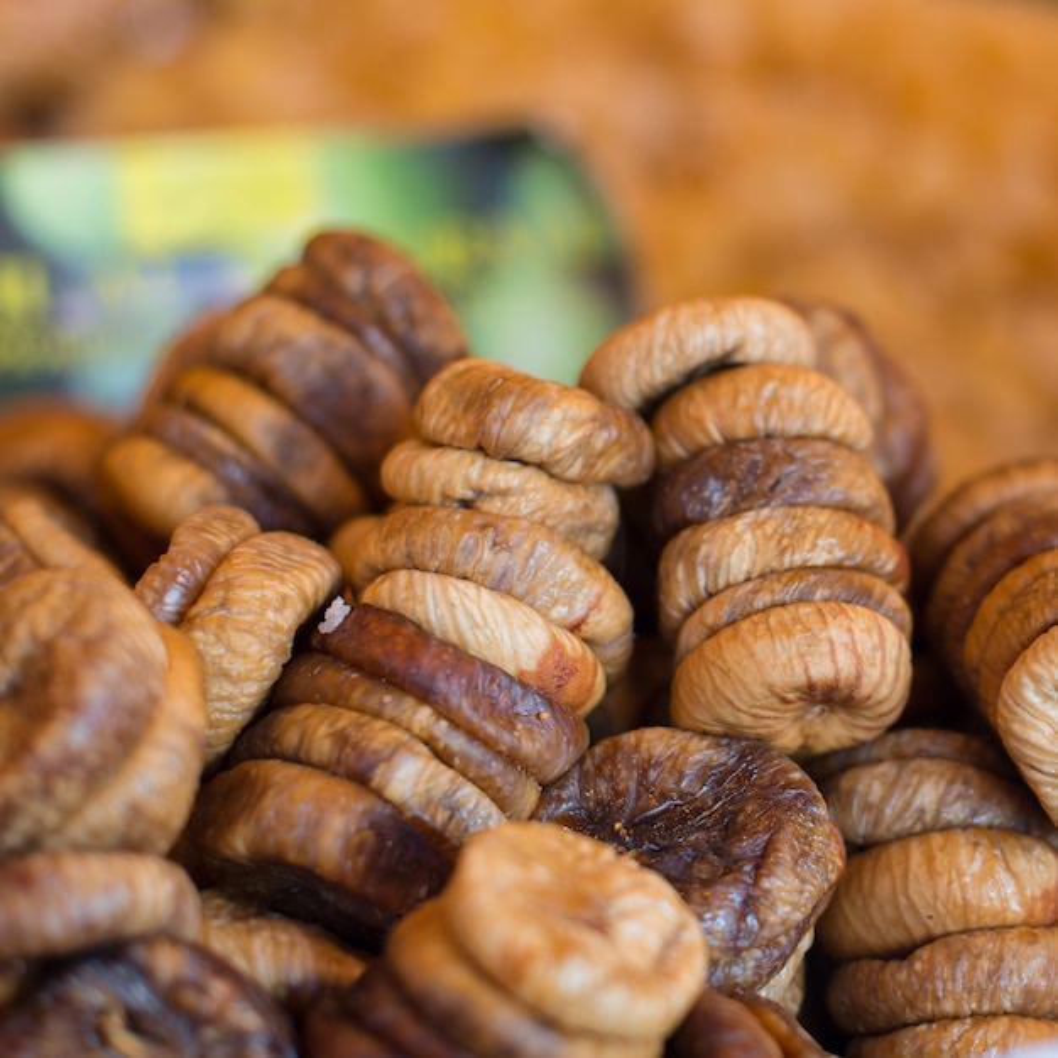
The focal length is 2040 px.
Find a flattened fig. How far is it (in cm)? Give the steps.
Location: (712, 835)
Opposite edges: (594, 747), (820, 913)
Size in the image = √((820 - 594)² + (913 - 747)²) = 280 px
True size ≈ 4.9 cm
Distance = focal length · true size / size in the image = 2040 · 4.9 / 280 = 35.7 cm
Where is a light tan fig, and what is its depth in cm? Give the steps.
Location: (577, 930)
Opposite edges: (458, 862), (692, 998)
Size in the image = √((692 - 458)² + (998 - 862)²) = 271 px
True size ≈ 4.0 cm
Distance = focal length · true size / size in the image = 2040 · 4.0 / 271 = 30.1 cm
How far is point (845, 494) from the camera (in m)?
0.373
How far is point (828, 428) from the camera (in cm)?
38.0
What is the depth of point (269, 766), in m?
0.340
